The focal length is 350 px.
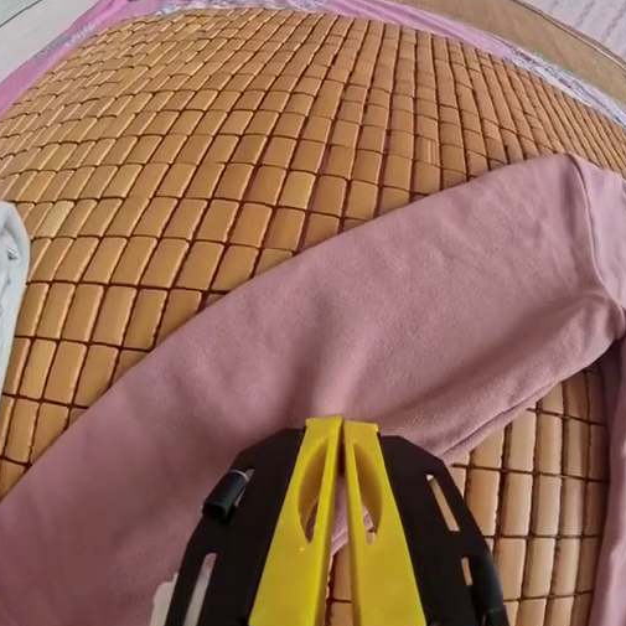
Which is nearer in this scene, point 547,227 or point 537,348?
point 537,348

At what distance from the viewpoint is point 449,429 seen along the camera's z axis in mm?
175

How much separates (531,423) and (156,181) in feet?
1.088

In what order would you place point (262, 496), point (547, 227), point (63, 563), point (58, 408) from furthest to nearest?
point (547, 227)
point (58, 408)
point (63, 563)
point (262, 496)

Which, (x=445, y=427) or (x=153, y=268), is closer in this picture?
(x=445, y=427)

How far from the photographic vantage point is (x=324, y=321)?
206 mm

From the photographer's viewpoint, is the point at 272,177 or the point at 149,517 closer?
the point at 149,517

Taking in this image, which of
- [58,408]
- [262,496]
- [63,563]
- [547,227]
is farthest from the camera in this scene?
[547,227]

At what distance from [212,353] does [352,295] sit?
89mm

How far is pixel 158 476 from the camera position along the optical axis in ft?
0.542

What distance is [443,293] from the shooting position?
0.224 meters

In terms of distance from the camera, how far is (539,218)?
0.269m

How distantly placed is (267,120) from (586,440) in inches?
14.83

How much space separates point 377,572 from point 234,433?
0.131 meters

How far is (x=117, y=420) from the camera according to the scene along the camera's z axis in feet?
0.580

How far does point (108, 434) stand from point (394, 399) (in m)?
0.165

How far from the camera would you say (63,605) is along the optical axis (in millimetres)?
125

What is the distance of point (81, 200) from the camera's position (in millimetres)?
265

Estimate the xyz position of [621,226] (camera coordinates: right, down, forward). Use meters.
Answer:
(0.331, -0.125, 0.300)

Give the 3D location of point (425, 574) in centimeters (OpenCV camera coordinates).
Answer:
(2.3, 5.3, 5.6)

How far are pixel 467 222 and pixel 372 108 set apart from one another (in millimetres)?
174

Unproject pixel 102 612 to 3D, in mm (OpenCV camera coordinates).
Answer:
(-126, 151, 125)

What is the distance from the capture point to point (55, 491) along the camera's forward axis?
156 millimetres
